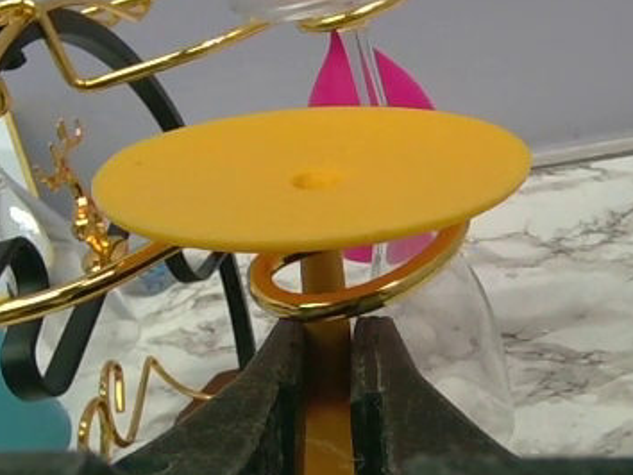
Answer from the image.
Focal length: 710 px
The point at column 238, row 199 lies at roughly 4.5in from the camera.
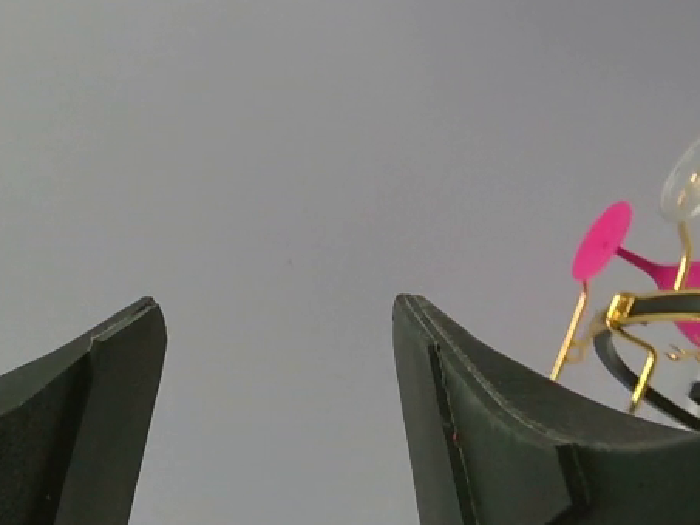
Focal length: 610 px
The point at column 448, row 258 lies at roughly 29.3in from the camera.
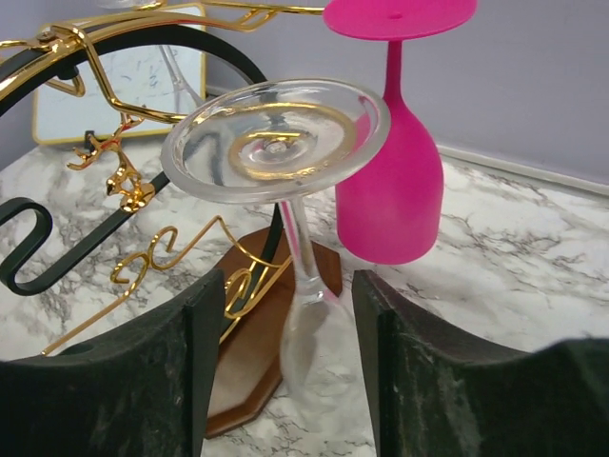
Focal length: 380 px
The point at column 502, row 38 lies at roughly 15.5in from the camera.
